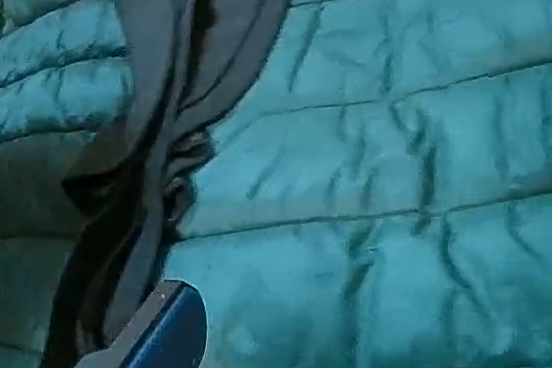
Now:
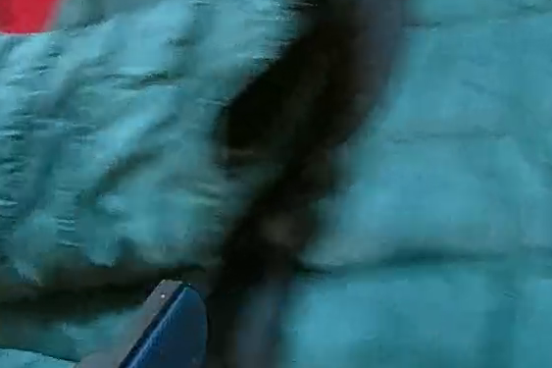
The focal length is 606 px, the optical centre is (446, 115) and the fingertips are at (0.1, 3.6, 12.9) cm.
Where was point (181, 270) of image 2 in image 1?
[65, 247]
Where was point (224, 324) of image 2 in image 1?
[99, 294]
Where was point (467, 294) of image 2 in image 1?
[326, 257]
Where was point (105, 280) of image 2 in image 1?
out of view
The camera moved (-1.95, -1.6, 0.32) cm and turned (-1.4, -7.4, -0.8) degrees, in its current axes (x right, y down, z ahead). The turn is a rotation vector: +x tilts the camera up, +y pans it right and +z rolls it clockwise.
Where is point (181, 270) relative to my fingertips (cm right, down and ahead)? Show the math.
Same point in image 1: (65, 247)
Lens distortion: large, but it has little effect on this depth
With the camera's turn undone = (65, 247) rotated by (1.4, 7.4, 0.8) degrees = (166, 219)
Parallax in y = 219 − 270 = -51 px
Pixels from centre = 219 − 115 = 104 px
Depth = (focal length × move down − pixels from centre × move ahead) / parallax = (606 × (-1.6) − 104 × 0.32) / (-51) = (-969.6 − 33.28) / (-51) = -1002.88 / (-51) = 19.7 cm
Right of the camera ≈ -9.4 cm
Down from the camera ≈ 5.5 cm
Offset = (right, down, depth) − fingertips = (-9.4, 5.5, 19.7) − (0.1, 3.6, 12.9) = (-9.5, 1.9, 6.8) cm
Between the fingers? no
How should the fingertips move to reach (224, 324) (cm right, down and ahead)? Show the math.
Same point in image 1: (99, 294)
Lens distortion: too large to triangulate
Depth ≈ 18.3 cm
Right of the camera ≈ -7.4 cm
Down from the camera ≈ 6.9 cm
Offset = (right, down, depth) − fingertips = (-7.4, 6.9, 18.3) − (0.1, 3.6, 12.9) = (-7.5, 3.3, 5.4) cm
Between the fingers? no
